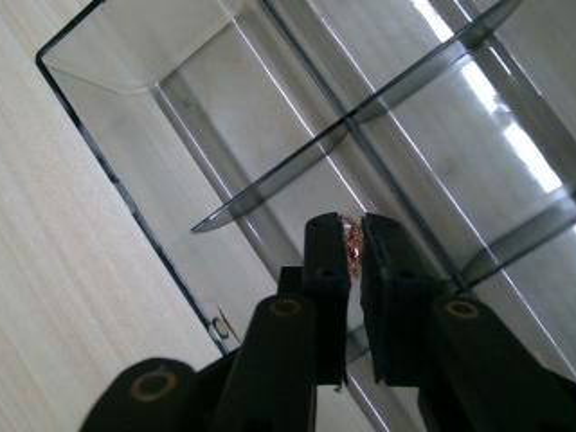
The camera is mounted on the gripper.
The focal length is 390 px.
Operator: Could you work out the distance between the spot at (375, 238) and the box near (153, 54)?
Robot: approximately 0.117 m
Operator: Tell me how far into the scene the box near (153, 54) sits, measured from the camera.
Robot: approximately 0.154 m
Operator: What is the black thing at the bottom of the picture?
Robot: A two-jawed gripper
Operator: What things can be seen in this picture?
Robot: A black gripper, a small shiny copper-coloured item between its jaws, a clear divided container and a pale wooden surface.
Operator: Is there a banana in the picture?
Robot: No, there is no banana in the picture.
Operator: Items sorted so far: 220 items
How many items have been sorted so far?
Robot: So far, 220 items have been sorted.
